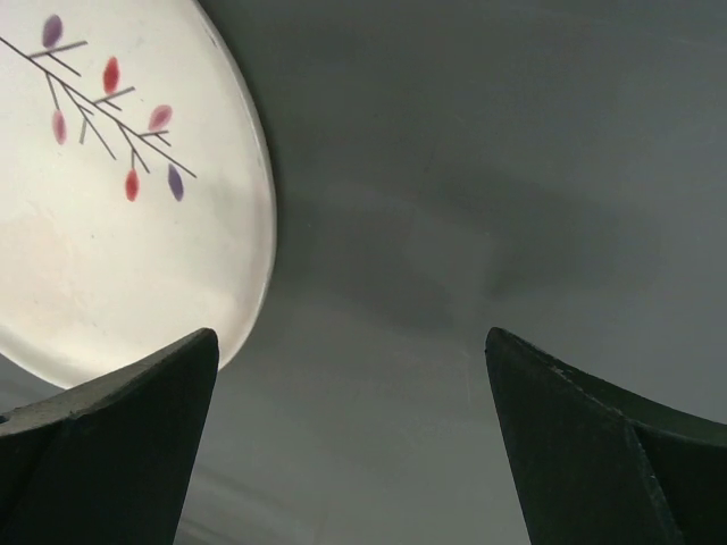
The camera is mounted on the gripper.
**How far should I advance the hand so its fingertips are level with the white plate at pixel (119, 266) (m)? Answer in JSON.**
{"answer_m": 0.051}

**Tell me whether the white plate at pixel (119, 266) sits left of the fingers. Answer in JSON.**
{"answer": true}

